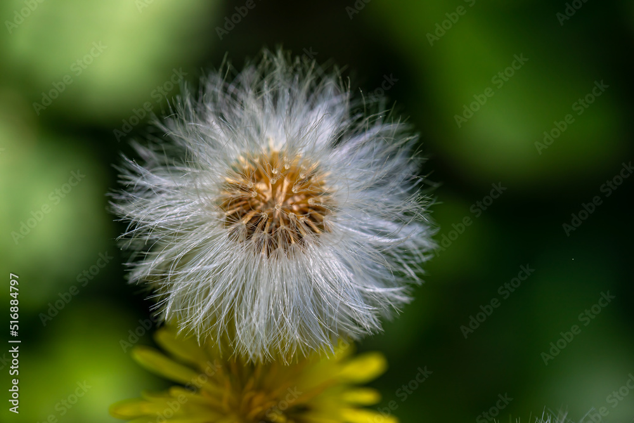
<question>How long would a straight line from the dandelion seed located at (275, 214) to the golden brown seed center located at (276, 201) be? Measure in m.</question>
<answer>0.001 m</answer>
<question>How long would a straight line from the yellow petal located at (163, 365) to the surface at (414, 206) be? Measure in m.</question>
<answer>0.028 m</answer>
<question>How long would a straight line from the surface at (231, 264) to the surface at (478, 262) be? Measure in m.</question>
<answer>0.030 m</answer>
<question>In this image, is the dandelion seed located at (275, 214) over 0.05 m away from the camera? True or false?</question>
<answer>true</answer>
<question>Checking: how far is the golden brown seed center from my camera right now? Measure in m.</question>
<answer>0.061 m</answer>
<question>Work out how far the yellow petal located at (163, 365) is from the camera's viewpoint. Measure in m.</question>
<answer>0.066 m</answer>
